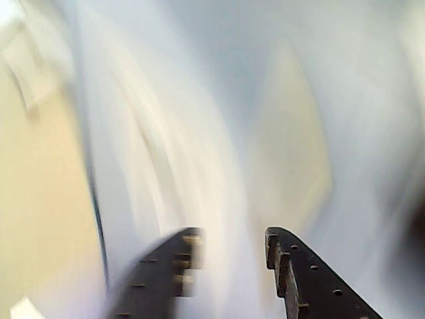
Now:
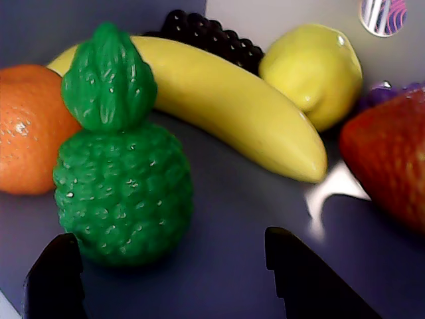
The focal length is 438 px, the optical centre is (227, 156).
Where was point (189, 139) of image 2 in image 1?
out of view
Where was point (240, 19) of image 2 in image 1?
out of view
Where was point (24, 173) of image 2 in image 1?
out of view
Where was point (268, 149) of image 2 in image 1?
out of view
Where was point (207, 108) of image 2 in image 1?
out of view
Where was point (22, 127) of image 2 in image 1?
out of view
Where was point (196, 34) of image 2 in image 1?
out of view
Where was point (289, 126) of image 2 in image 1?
out of view
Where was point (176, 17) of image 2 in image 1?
out of view
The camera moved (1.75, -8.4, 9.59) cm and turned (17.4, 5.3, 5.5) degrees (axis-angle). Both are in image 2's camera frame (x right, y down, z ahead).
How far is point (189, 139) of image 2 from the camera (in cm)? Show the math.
In image 1: out of view, so can't triangulate
Depth by eye ≈ 21.0 cm
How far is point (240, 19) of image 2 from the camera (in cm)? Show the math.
In image 1: out of view, so can't triangulate
Depth by eye ≈ 30.1 cm
